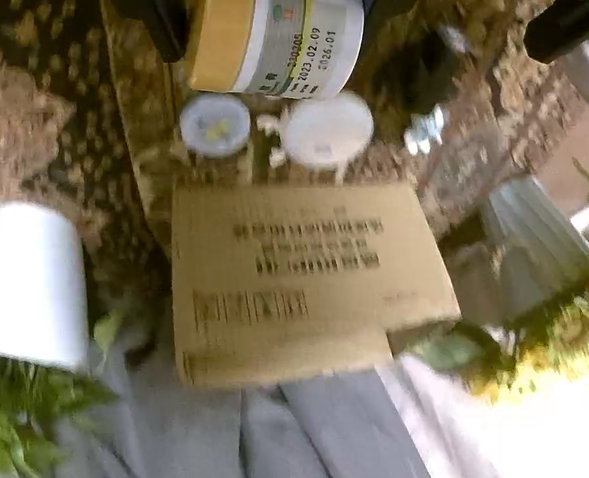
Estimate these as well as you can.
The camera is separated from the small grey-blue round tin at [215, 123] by 26 cm.
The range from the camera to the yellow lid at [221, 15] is 8 cm.
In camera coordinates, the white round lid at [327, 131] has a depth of 28 cm.
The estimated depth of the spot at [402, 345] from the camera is 42 cm.
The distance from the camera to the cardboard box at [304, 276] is 31 cm.
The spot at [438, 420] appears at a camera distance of 47 cm.
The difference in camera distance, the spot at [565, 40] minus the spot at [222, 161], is -22 cm.
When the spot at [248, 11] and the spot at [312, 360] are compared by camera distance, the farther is the spot at [312, 360].
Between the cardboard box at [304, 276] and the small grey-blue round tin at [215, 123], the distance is 13 cm.
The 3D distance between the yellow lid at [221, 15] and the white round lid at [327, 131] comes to 21 cm.
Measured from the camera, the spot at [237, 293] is 29 cm away.
